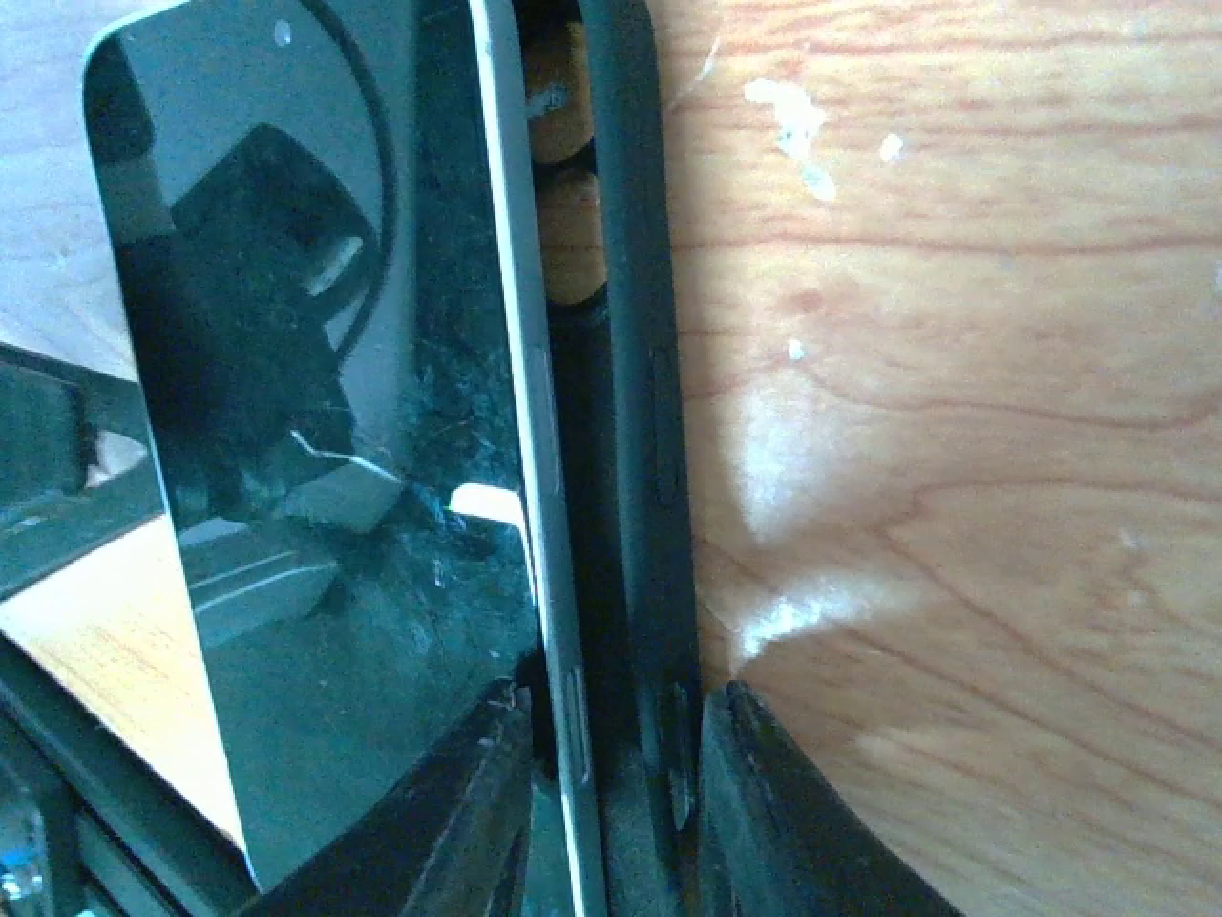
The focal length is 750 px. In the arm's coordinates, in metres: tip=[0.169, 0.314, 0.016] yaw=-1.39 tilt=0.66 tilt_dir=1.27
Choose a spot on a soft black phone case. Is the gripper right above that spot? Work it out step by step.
Soft black phone case: pixel (613, 342)
Where the gripper would land: (621, 709)
Gap right in the picture ≈ 0.000 m
Gap up in the picture ≈ 0.047 m
Picture right, in the arm's axes = (cos(yaw), sin(yaw)) = (cos(-1.39), sin(-1.39)) = (0.180, -0.984)
Picture up, in the arm's axes = (-sin(yaw), cos(yaw)) = (0.984, 0.180)
Move = gap right × picture right + gap up × picture up = 0.000 × (0.180, -0.984) + 0.047 × (0.984, 0.180) = (0.046, 0.008) m
Goal = tip + move = (0.169, 0.314) + (0.046, 0.008) = (0.215, 0.322) m
Distance to move = √(0.046² + 0.008²) = 0.047 m
Lined up (within 0.02 m)? 0.047 ≥ 0.02, so no
